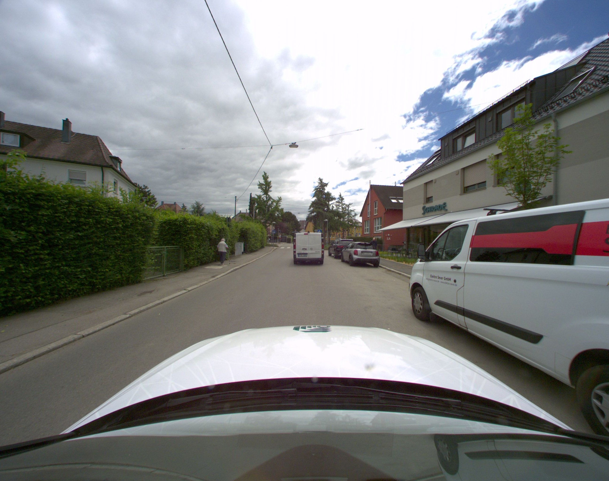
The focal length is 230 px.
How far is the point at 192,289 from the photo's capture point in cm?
734

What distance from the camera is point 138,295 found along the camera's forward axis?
6216mm

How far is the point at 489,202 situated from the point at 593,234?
1372 centimetres

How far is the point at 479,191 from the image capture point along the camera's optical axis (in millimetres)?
13641

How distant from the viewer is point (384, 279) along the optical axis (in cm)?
901

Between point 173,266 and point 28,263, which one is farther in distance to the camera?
point 173,266

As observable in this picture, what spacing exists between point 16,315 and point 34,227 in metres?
1.67

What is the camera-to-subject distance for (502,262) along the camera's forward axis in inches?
107

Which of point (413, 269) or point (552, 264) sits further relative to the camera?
point (413, 269)

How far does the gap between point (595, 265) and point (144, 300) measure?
763cm

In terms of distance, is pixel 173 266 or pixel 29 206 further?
pixel 173 266

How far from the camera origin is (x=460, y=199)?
15.1 m

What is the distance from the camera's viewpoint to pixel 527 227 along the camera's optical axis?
2.54 meters

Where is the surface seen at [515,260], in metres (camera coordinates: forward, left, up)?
(2.54, -2.30, -0.23)

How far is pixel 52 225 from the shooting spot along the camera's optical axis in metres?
4.83

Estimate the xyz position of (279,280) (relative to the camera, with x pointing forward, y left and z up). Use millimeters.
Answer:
(8517, 1091, -1507)

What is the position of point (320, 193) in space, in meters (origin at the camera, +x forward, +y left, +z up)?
(35.20, -1.78, 6.89)

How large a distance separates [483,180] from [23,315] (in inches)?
750

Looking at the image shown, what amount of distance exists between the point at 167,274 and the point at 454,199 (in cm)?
1752

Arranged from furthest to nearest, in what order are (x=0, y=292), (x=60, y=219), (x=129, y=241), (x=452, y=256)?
(x=129, y=241)
(x=60, y=219)
(x=0, y=292)
(x=452, y=256)

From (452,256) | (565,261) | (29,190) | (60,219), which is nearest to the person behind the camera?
(565,261)

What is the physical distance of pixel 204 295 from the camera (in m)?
6.59

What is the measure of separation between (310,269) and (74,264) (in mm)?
8564
